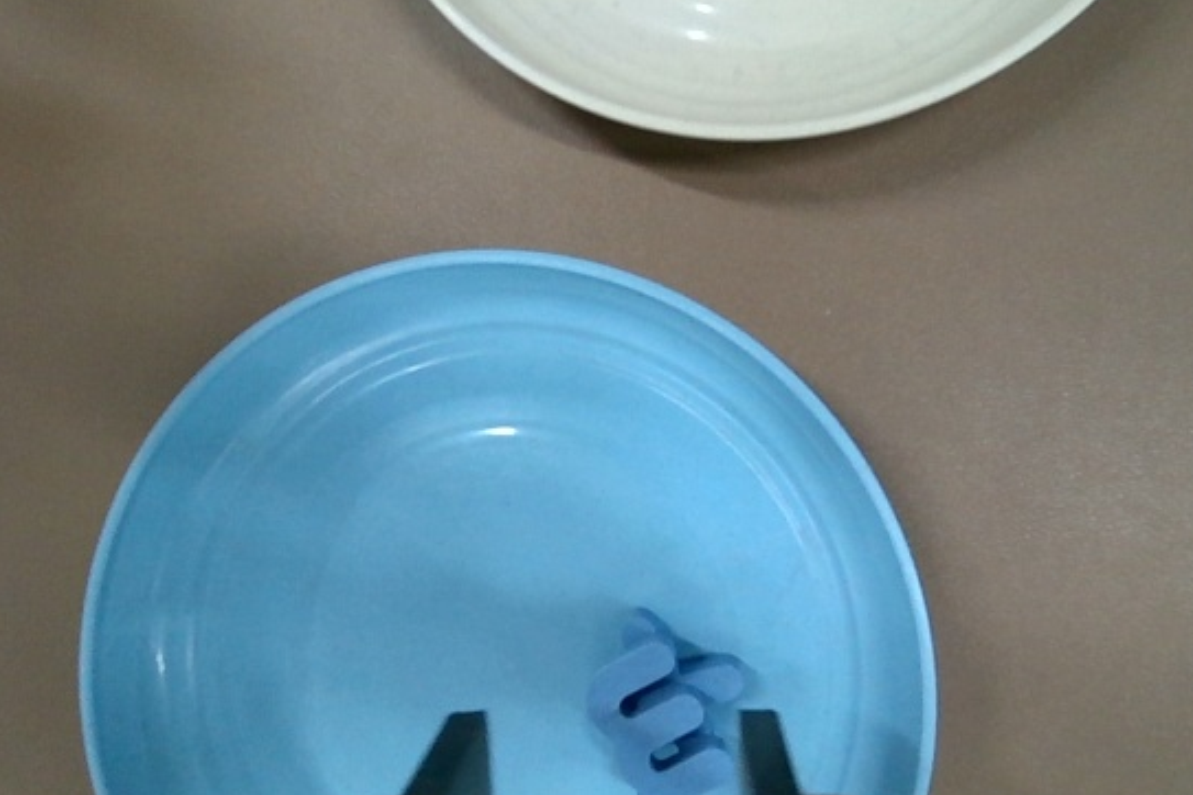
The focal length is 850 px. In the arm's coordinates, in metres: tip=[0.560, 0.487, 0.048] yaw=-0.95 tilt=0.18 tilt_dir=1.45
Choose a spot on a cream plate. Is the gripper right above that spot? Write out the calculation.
Cream plate: pixel (723, 25)
Going straight down, the gripper lands at: (647, 683)
Gap right in the image: about 0.020 m
Gap up in the image: about 0.168 m
Image right, in the arm's axes = (cos(yaw), sin(yaw)) = (cos(-0.95), sin(-0.95)) = (0.582, -0.813)
Image up, in the arm's axes = (-sin(yaw), cos(yaw)) = (0.813, 0.582)
Move = gap right * image right + gap up * image up = 0.020 * (0.582, -0.813) + 0.168 * (0.813, 0.582) = (0.148, 0.082) m
New position = tip + move = (0.560, 0.487) + (0.148, 0.082) = (0.708, 0.569) m
Length of the move = sqrt(0.148^2 + 0.082^2) = 0.169 m
Lined up (within 0.02 m)? 0.169 >= 0.02, so no
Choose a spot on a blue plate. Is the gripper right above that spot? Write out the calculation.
Blue plate: pixel (396, 519)
Going straight down, the gripper lands at: (647, 683)
Gap right in the image: about -0.069 m
Gap up in the image: about 0.039 m
Image right, in the arm's axes = (cos(yaw), sin(yaw)) = (cos(-0.95), sin(-0.95)) = (0.582, -0.813)
Image up, in the arm's axes = (-sin(yaw), cos(yaw)) = (0.813, 0.582)
Move = gap right * image right + gap up * image up = -0.069 * (0.582, -0.813) + 0.039 * (0.813, 0.582) = (-0.008, 0.079) m
New position = tip + move = (0.560, 0.487) + (-0.008, 0.079) = (0.552, 0.566) m
Length of the move = sqrt((-0.008)^2 + 0.079^2) = 0.079 m
Lined up (within 0.02 m)? 0.079 >= 0.02, so no
